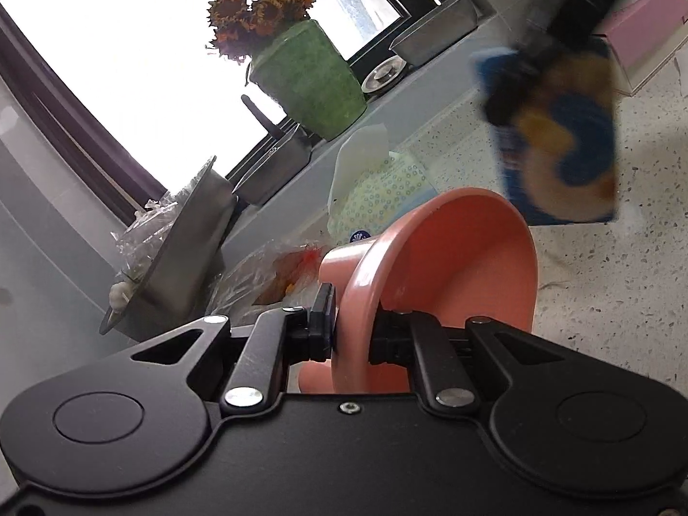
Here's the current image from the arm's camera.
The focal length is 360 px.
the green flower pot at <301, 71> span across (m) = 0.108
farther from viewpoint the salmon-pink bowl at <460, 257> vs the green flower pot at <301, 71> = green flower pot
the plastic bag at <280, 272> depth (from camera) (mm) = 486
